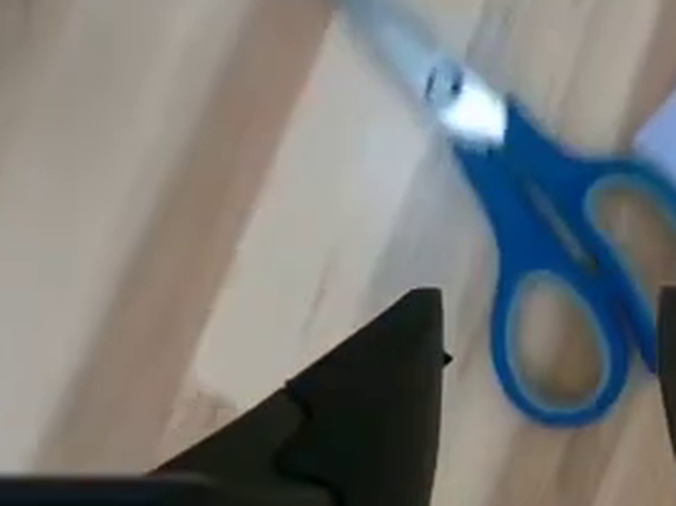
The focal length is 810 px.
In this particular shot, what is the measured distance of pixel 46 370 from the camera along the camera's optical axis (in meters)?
0.284

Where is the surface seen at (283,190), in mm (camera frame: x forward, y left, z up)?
(263, 16, 20)

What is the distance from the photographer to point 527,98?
242 millimetres

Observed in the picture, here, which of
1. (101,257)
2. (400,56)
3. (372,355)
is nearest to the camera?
(372,355)

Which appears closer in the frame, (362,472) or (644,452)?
(362,472)

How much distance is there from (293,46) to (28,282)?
11.6 centimetres

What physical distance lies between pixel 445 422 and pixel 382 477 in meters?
0.184

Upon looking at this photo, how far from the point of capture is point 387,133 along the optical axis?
25.4cm

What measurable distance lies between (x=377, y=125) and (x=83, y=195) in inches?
3.95

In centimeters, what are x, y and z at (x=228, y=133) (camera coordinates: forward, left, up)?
(26.8, 3.4, 3.9)

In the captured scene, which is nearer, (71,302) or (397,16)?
(397,16)

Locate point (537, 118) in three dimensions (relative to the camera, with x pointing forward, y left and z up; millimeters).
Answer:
(241, -62, 41)

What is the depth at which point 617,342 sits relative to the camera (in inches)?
8.99

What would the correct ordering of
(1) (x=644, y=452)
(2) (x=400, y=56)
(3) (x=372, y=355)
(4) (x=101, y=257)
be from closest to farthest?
(3) (x=372, y=355), (1) (x=644, y=452), (2) (x=400, y=56), (4) (x=101, y=257)

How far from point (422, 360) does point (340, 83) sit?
0.184 m

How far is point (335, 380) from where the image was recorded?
7.9 centimetres

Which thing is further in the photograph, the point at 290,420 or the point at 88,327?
the point at 88,327

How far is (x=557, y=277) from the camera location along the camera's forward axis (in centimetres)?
23.4

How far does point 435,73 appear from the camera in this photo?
0.249m

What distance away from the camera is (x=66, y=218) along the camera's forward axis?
283 mm

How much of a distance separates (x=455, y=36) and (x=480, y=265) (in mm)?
73

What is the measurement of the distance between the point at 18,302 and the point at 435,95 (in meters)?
0.152

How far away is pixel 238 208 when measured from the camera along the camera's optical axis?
26.7 cm
